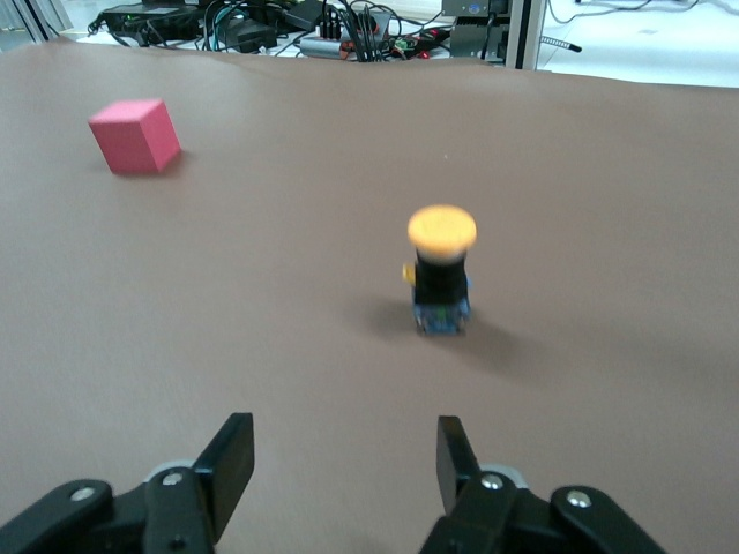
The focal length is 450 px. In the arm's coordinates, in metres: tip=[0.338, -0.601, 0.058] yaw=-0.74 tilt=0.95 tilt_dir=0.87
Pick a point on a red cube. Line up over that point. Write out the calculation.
Red cube: at (134, 132)
Going straight down, the gripper lands at: (361, 522)
Offset right in the image ≈ -0.238 m
Offset up in the image ≈ 0.377 m
Image right, in the arm's axes = (cos(yaw), sin(yaw)) = (cos(-0.74), sin(-0.74)) = (0.738, -0.674)
Image up, in the arm's axes = (-sin(yaw), cos(yaw)) = (0.674, 0.738)
Move = offset right · image right + offset up · image up = -0.238 · (0.738, -0.674) + 0.377 · (0.674, 0.738) = (0.078, 0.439) m
New position = tip + move = (0.338, -0.601) + (0.078, 0.439) = (0.416, -0.162) m
Distance to move = √(0.078² + 0.439²) = 0.446 m
Lined up to begin with (within 0.02 m)? 0.446 ≥ 0.02, so no
